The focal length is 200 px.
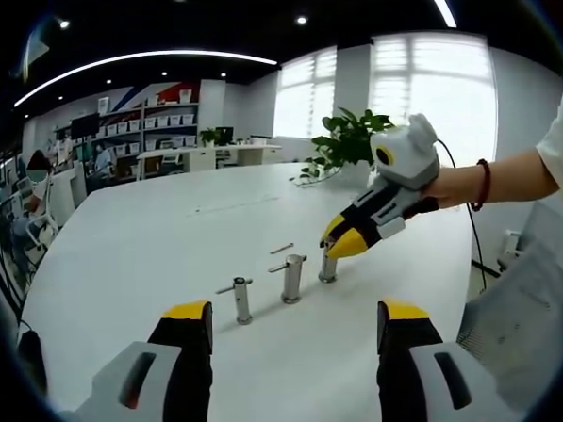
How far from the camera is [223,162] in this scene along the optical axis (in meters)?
4.500

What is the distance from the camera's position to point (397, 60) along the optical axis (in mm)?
1768

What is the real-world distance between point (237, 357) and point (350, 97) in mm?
3206

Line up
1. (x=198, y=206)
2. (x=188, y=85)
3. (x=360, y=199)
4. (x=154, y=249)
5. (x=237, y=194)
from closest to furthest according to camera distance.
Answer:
(x=360, y=199) → (x=154, y=249) → (x=198, y=206) → (x=237, y=194) → (x=188, y=85)

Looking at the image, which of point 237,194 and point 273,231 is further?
point 237,194

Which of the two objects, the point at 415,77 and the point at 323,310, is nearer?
the point at 323,310

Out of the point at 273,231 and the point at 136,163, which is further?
the point at 136,163

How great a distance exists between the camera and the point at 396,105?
6.587ft

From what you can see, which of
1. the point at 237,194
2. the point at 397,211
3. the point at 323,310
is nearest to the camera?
the point at 397,211

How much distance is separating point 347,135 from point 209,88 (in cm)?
541.3

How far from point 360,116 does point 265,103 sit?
9.514ft

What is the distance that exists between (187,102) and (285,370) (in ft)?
18.699

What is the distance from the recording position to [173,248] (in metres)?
0.332

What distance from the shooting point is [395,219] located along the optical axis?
0.627 ft

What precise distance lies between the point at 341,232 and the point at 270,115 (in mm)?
4807

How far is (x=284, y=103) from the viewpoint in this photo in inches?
156.76

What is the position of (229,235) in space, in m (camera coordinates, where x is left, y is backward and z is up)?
(0.106, -0.397, -0.049)

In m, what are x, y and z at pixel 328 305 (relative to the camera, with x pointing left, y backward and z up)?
(-0.060, -0.232, -0.123)

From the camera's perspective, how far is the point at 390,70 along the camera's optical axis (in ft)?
6.246

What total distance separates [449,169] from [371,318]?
0.707 ft

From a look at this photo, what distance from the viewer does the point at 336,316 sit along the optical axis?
21.3 centimetres

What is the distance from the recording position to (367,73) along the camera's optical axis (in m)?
2.176

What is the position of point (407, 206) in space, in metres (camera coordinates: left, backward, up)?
(-0.139, -0.189, 0.006)
